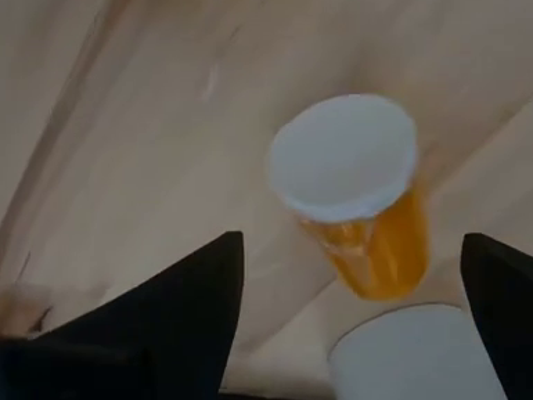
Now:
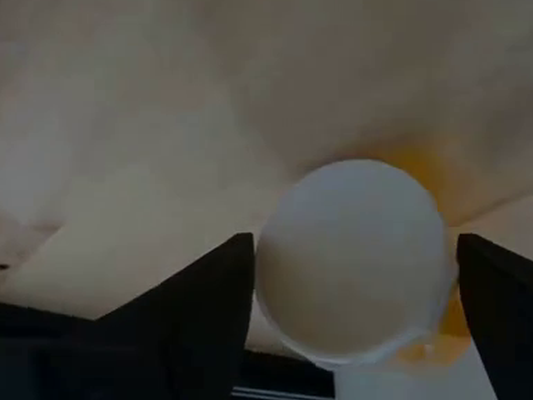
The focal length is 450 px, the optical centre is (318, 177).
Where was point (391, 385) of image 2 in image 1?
[377, 381]
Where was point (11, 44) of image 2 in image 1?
[83, 165]
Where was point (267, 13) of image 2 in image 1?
[217, 121]
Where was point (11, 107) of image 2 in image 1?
[80, 203]
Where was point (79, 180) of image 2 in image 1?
[120, 248]
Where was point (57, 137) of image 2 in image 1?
[107, 218]
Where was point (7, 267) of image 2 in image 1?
hidden
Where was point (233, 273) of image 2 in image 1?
on the gripper
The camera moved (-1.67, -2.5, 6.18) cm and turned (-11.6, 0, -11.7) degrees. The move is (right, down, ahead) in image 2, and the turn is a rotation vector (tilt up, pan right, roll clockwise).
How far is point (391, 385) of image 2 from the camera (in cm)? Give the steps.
In image 1: (377, 381)
Lens distortion: small
Corrected for the turn = (377, 381) rotated by (11.6, 0, 11.7) degrees = (342, 287)
Shift in y = 287 - 385 = -98 px
Pixels from centre = 287 - 177 = 110 px
Depth = (focal length × move down - pixels from centre × move ahead) / shift = (450 × (-2.5) - 110 × 6.18) / (-98) = (-1125 - 679.8) / (-98) = -1804.8 / (-98) = 18.4 cm
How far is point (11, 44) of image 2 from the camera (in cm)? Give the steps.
In image 1: (83, 165)
Lens distortion: small
Corrected for the turn = (83, 165) rotated by (11.6, 0, 11.7) degrees = (91, 23)
Shift in x = 91 - 11 = 80 px
Pixels from centre = 91 - 318 = -227 px
Depth = (focal length × move right - pixels from centre × move ahead) / shift = (450 × (-1.67) - (-227) × 6.18) / 80 = (-751.5 - (-1402.86)) / 80 = 651.36 / 80 = 8.1 cm
